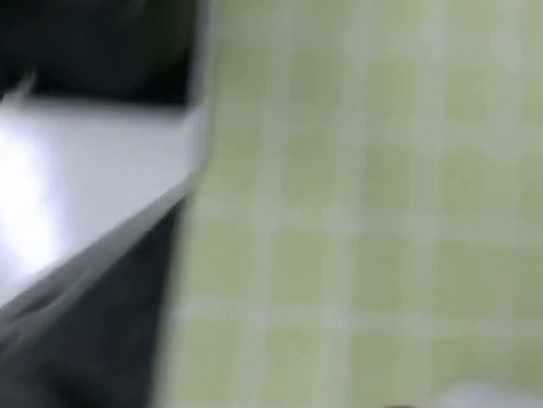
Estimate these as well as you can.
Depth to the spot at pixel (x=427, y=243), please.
I'd say 46.1 centimeters.

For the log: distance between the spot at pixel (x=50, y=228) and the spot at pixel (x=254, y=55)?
About 13.4 centimeters.

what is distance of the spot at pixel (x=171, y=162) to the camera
The depth is 45.0 centimeters.

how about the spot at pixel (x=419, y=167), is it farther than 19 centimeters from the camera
yes

